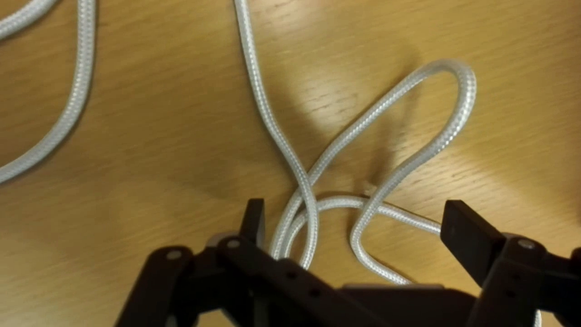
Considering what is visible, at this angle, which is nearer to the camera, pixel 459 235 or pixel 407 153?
pixel 459 235

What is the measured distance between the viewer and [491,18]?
169mm

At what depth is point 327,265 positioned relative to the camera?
206mm

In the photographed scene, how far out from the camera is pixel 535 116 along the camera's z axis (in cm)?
19.0

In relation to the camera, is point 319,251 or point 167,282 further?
point 319,251

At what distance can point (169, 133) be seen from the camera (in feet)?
0.55

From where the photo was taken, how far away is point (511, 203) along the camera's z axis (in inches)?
8.20

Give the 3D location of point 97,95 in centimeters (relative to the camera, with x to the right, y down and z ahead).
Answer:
(-9.2, -3.3, 15.7)

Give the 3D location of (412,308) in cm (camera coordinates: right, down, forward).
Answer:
(3.2, 3.8, 8.8)

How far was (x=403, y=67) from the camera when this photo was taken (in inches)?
6.78

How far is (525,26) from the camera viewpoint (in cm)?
17.2

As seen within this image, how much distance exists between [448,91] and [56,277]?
23.8 cm

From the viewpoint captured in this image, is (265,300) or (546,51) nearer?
(265,300)

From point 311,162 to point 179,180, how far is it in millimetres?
71

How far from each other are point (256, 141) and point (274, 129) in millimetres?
12

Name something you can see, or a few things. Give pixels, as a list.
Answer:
- ropes [310,195]

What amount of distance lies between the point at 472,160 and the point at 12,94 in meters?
0.24

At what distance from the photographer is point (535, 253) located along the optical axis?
0.11 meters
